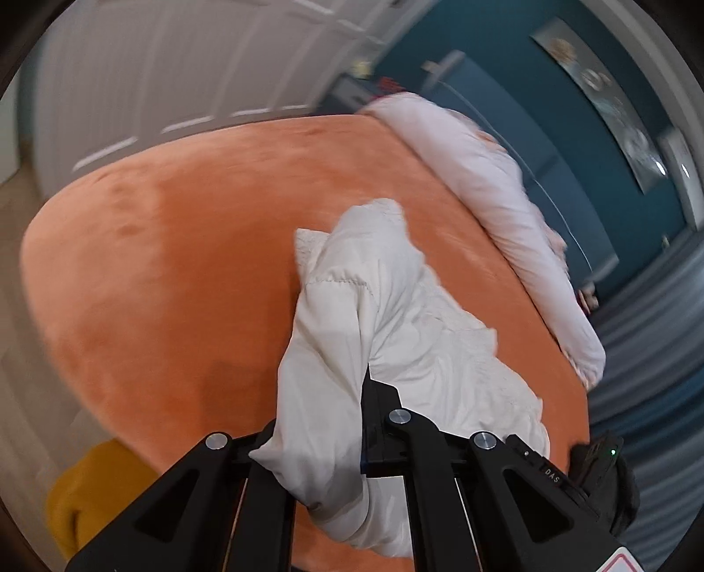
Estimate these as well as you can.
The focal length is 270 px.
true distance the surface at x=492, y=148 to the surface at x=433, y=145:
26.3 in
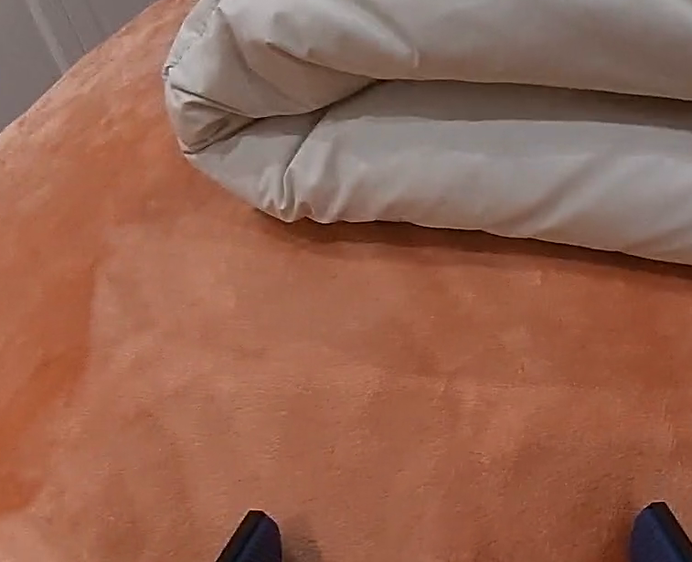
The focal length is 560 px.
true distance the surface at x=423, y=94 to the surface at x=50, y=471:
6.5 in
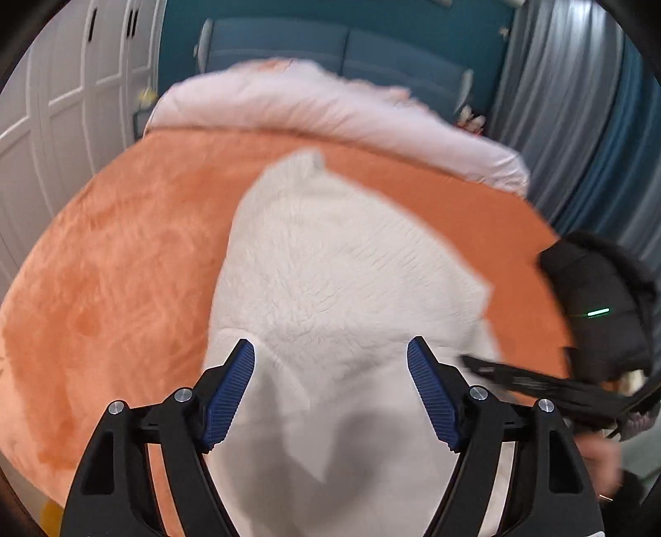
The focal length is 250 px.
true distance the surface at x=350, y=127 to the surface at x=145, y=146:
27.9 in
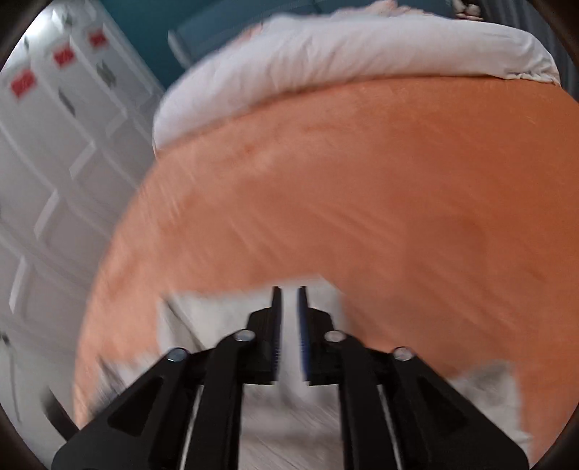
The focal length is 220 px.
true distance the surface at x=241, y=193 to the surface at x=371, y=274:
10.0 in
